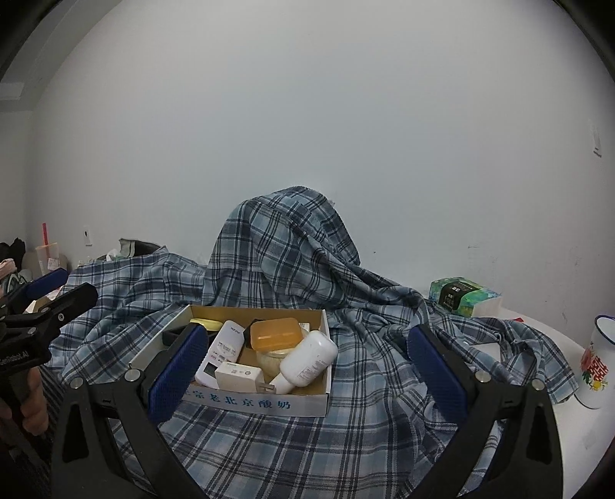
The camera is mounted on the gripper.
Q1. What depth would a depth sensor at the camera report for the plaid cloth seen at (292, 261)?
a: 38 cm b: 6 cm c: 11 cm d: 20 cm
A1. a

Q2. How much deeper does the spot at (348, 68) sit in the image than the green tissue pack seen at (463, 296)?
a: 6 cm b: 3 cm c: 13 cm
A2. a

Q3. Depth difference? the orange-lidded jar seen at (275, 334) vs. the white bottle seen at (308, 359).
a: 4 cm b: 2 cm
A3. a

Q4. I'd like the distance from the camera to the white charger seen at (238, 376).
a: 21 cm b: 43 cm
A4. a

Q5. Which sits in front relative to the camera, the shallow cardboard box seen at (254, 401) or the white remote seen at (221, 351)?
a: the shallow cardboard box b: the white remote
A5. a

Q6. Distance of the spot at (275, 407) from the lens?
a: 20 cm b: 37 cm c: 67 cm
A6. a

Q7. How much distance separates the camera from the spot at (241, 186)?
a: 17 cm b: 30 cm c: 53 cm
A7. c

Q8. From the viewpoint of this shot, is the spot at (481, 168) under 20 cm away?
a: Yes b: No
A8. b

